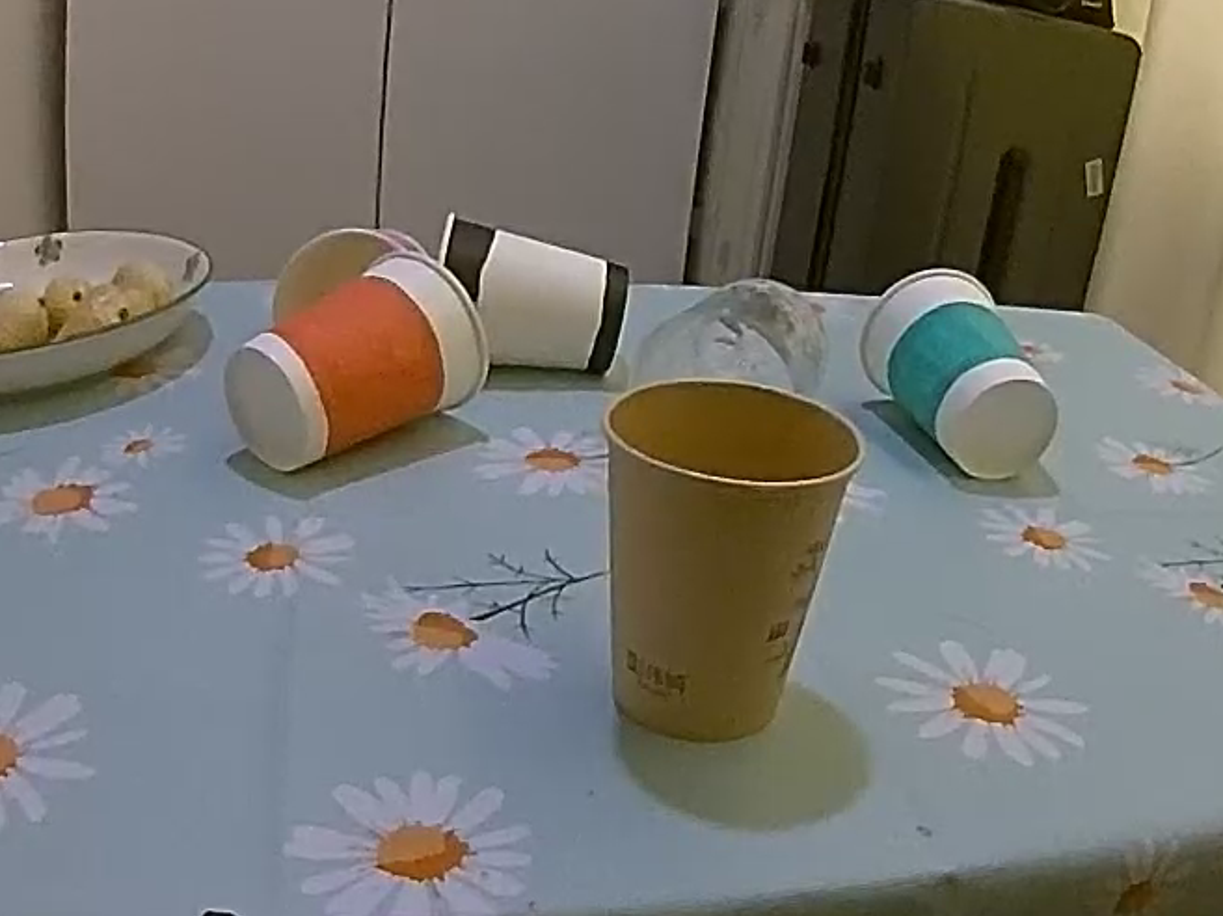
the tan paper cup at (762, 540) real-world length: 4.1 inches
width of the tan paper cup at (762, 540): 2.2 inches
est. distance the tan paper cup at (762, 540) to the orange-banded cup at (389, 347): 8.8 inches
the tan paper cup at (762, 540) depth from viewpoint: 11.6 inches
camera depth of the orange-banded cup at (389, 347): 17.3 inches
